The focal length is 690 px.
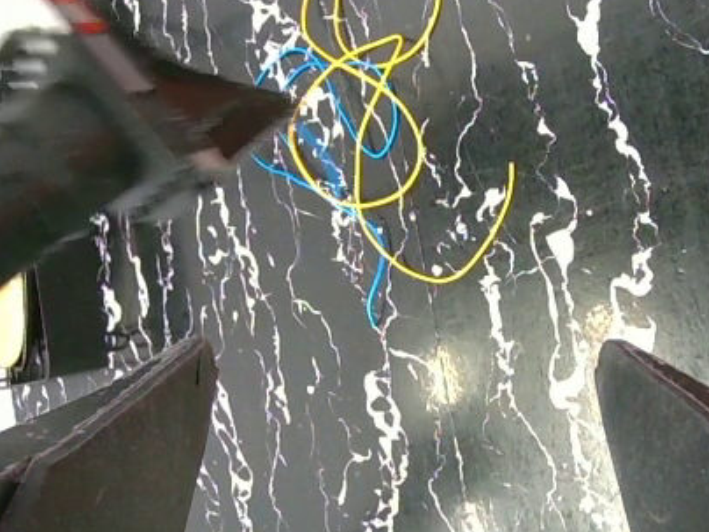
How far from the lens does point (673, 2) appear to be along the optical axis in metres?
0.306

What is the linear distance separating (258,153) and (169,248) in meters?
0.133

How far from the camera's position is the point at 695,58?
0.986 ft

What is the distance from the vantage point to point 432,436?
1.350 ft

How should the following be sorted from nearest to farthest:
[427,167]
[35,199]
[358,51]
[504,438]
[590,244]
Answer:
1. [35,199]
2. [590,244]
3. [504,438]
4. [427,167]
5. [358,51]

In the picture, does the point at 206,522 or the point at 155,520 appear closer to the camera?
the point at 155,520

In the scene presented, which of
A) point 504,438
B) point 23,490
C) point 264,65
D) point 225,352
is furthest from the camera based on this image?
point 225,352

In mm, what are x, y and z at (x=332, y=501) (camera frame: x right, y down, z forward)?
(-14, 160, 470)

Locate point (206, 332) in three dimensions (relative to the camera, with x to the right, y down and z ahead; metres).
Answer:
(-0.115, 0.052, 0.552)

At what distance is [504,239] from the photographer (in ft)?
1.219

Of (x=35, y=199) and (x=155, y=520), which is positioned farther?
(x=35, y=199)

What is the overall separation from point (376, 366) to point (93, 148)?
222 mm

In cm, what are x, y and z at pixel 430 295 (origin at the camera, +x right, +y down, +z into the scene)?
(4.6, 1.8, 40.7)

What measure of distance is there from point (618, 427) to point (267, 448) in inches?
16.11

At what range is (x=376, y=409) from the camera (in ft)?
1.441

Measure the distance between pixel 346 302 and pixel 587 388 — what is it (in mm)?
168

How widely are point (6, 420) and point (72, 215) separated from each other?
2.049ft

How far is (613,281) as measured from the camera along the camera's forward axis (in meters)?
0.332

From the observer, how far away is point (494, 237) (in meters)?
0.376

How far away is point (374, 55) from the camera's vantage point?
16.72 inches

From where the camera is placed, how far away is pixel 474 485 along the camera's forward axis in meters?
0.393

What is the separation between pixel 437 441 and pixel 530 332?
94 millimetres

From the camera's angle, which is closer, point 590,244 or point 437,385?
point 590,244
